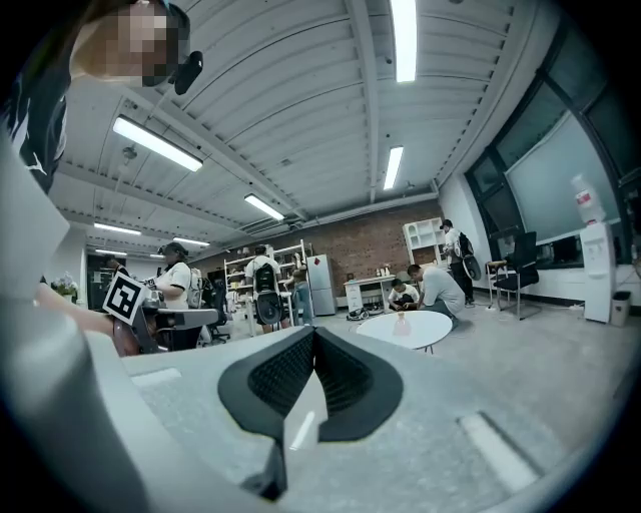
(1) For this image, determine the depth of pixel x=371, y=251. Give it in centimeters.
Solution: 387.6 cm
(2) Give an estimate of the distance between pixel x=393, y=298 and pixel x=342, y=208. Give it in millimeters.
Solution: 2952 mm
